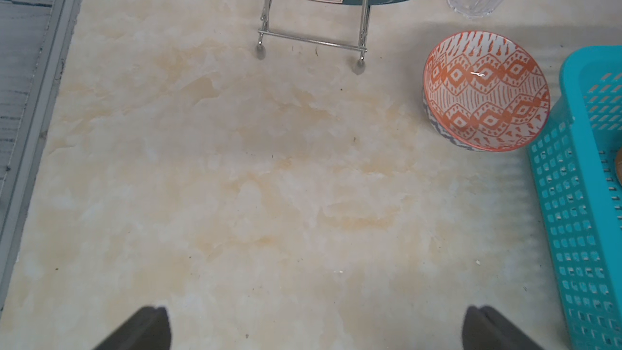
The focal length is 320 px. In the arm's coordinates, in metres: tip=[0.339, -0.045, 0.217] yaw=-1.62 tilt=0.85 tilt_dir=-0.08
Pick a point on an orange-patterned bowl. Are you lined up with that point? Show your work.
Orange-patterned bowl: at (485, 90)
Spot straight below the gripper: (298, 284)
Offset right in the image ≈ 0.194 m
Offset up in the image ≈ 0.174 m
Image right, in the arm's axes = (cos(yaw), sin(yaw)) = (cos(-1.62), sin(-1.62)) = (-0.049, -0.999)
Image up, in the arm's axes = (-sin(yaw), cos(yaw)) = (0.999, -0.049)
Move = offset right × image right + offset up × image up = 0.194 × (-0.049, -0.999) + 0.174 × (0.999, -0.049) = (0.164, -0.202) m
Goal = tip + move = (0.339, -0.045) + (0.164, -0.202) = (0.503, -0.247) m
Length of the move = √(0.164² + (-0.202)²) = 0.260 m
Lined up (within 0.02 m)? 0.260 ≥ 0.02, so no
